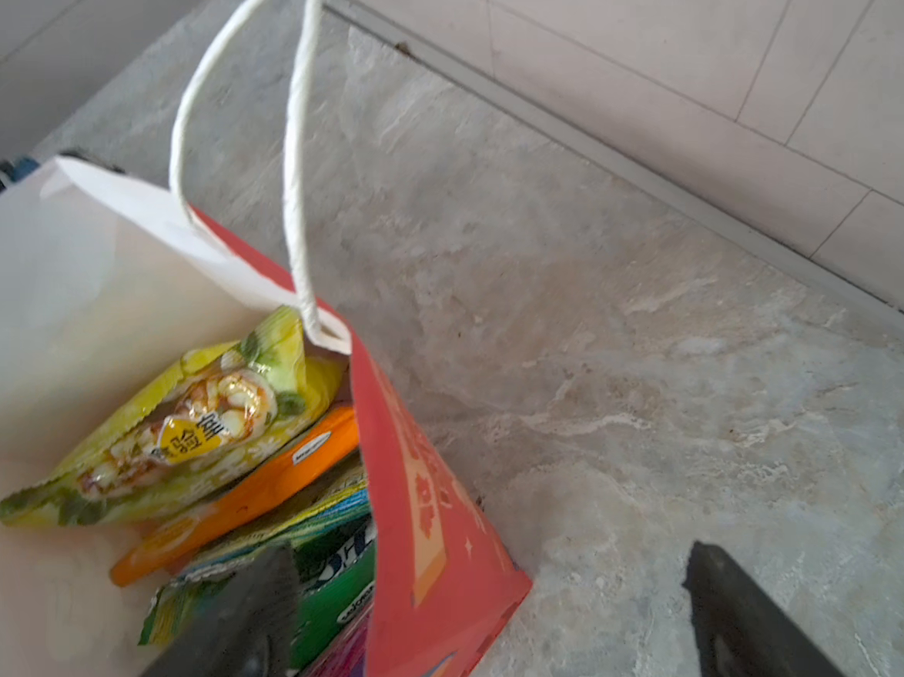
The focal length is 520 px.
TCP approach offset of the yellow packet at <238, 397>: 0.142 meters.
lateral correction for the yellow packet at <238, 397>: Left 0.127 meters.
